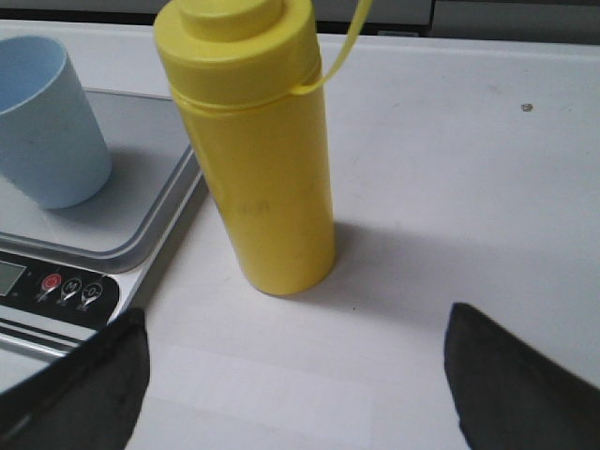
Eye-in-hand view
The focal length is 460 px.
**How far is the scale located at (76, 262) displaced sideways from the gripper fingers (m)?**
left 0.138 m

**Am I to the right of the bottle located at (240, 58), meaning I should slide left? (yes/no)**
yes

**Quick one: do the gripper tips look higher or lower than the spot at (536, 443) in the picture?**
higher

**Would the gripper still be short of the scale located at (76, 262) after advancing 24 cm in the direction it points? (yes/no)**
no

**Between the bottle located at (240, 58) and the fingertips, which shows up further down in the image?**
the fingertips

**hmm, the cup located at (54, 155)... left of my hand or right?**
left

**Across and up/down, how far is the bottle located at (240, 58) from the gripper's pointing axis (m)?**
left 0.022 m, up 0.065 m

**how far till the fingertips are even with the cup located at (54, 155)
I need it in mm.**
~150 mm

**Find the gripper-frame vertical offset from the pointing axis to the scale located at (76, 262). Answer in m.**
down 0.056 m

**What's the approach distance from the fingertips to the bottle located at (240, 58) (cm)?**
~6.3 cm

